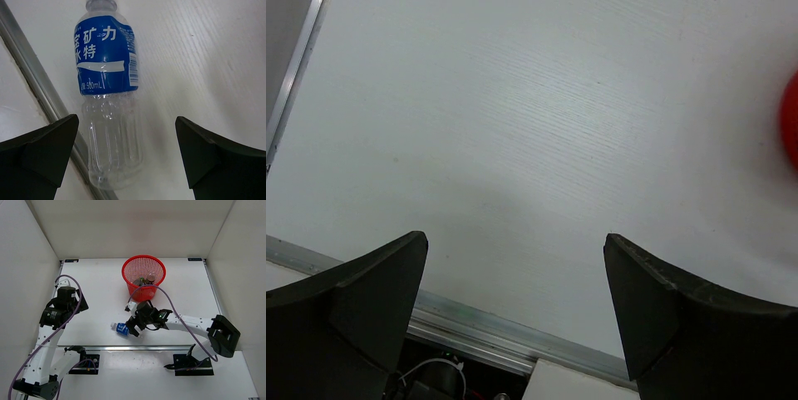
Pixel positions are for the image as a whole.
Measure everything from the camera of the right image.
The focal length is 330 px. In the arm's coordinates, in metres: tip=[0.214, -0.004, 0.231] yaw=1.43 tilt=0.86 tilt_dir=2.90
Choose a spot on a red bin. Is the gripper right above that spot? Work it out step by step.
Red bin: pixel (792, 116)
Where the gripper would land: (500, 211)
Offset right in the picture ≈ 0.329 m
Offset up in the picture ≈ 0.108 m
Picture right, in the arm's axes = (cos(yaw), sin(yaw)) = (cos(1.43), sin(1.43)) = (0.140, 0.990)
Picture up, in the arm's axes = (-sin(yaw), cos(yaw)) = (-0.990, 0.140)
Move = offset right × picture right + offset up × picture up = 0.329 × (0.140, 0.990) + 0.108 × (-0.990, 0.140) = (-0.061, 0.341) m
Target = tip + move = (0.214, -0.004) + (-0.061, 0.341) = (0.153, 0.337) m
Length of the move = √((-0.061)² + 0.341²) = 0.346 m
Lined up (within 0.02 m)? 0.346 ≥ 0.02, so no
